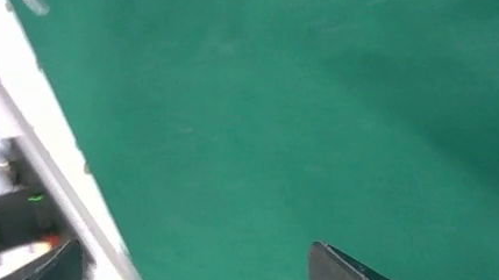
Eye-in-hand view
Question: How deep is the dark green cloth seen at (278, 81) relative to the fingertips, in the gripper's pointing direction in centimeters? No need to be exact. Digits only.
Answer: 12

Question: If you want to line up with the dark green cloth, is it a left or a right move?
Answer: right

